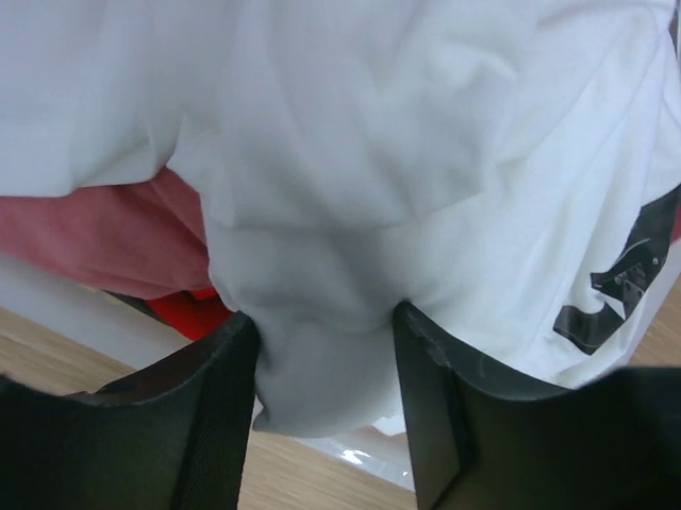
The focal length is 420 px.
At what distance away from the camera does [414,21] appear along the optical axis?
0.098 meters

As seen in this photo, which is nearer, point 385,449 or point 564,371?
point 564,371

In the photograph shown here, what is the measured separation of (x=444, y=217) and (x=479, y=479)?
6.8 centimetres

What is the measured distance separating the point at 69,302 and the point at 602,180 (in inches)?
7.57

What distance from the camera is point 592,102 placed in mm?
123

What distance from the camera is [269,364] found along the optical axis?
131 mm

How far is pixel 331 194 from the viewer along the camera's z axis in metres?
0.109

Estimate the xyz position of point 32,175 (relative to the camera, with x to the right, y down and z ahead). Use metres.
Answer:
(-0.092, -0.024, 0.122)

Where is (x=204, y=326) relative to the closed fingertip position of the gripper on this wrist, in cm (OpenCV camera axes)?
(-5.0, 0.9, 1.5)

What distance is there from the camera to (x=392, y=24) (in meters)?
0.098

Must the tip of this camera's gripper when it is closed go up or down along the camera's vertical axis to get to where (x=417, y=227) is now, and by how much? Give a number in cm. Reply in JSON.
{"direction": "up", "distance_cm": 2.6}

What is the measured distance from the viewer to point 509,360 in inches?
6.01

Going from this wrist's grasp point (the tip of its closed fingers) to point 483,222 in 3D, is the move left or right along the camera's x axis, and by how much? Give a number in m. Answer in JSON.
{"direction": "right", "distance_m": 0.045}

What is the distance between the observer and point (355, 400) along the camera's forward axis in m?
0.137

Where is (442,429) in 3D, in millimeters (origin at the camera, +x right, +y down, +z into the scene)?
(20, 34, 81)

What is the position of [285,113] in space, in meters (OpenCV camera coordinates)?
(-0.014, -0.035, 0.102)

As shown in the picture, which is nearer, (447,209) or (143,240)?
(447,209)

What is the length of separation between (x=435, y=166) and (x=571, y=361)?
0.399ft

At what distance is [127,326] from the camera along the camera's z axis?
0.161m

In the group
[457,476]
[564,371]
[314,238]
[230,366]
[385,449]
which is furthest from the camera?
[385,449]

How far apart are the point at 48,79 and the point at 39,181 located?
0.029 metres

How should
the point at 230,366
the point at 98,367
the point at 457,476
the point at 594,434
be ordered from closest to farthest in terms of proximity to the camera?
the point at 594,434 < the point at 457,476 < the point at 230,366 < the point at 98,367

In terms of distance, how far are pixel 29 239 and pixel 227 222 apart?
7.7cm

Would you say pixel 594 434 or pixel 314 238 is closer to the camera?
pixel 594 434

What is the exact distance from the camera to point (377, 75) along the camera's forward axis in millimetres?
101

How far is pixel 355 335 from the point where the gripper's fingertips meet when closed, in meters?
0.021

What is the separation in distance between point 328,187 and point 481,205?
0.045 meters
